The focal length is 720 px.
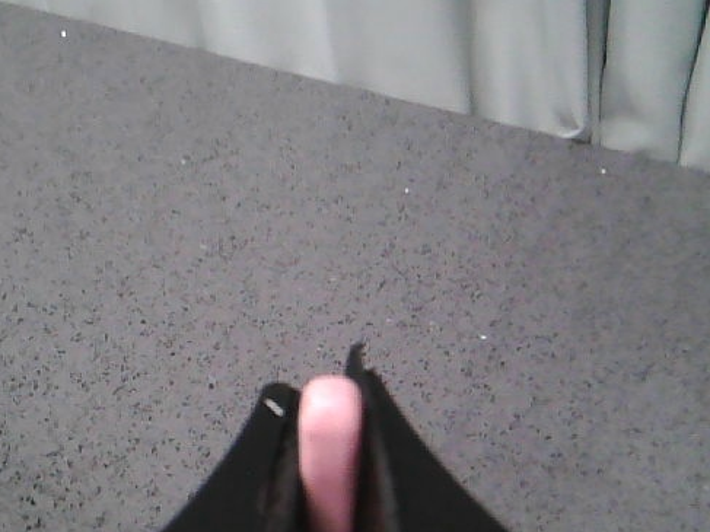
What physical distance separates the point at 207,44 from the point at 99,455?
0.40 metres

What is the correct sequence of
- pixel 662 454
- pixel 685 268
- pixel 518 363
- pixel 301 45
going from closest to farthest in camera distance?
pixel 662 454
pixel 518 363
pixel 685 268
pixel 301 45

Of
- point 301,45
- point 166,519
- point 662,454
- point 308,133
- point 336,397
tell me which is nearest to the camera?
point 336,397

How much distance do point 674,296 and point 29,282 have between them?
1.251 feet

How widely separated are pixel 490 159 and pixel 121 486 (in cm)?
32.4

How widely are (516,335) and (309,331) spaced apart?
11.4cm

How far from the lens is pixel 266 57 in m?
0.61

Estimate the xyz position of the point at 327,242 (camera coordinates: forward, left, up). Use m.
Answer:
(0.457, 0.018, 0.015)

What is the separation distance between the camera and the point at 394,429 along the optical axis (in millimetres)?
95

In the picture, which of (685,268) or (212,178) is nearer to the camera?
(685,268)

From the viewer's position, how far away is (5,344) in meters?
0.40

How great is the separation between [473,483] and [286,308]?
0.467 ft

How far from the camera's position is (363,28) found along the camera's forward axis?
54.2 cm

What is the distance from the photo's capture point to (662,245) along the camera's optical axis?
453 millimetres

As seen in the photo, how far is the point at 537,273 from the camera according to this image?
43.8cm

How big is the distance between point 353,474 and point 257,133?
0.47 metres

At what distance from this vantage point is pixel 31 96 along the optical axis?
0.58 m

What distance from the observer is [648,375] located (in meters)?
0.39

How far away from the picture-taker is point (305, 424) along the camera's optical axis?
95 millimetres

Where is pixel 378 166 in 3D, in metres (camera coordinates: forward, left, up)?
(0.510, -0.017, 0.071)

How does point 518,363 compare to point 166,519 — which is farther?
point 518,363

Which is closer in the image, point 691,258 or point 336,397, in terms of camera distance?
point 336,397

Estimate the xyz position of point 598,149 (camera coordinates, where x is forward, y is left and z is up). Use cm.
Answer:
(52.0, -17.2, 8.3)
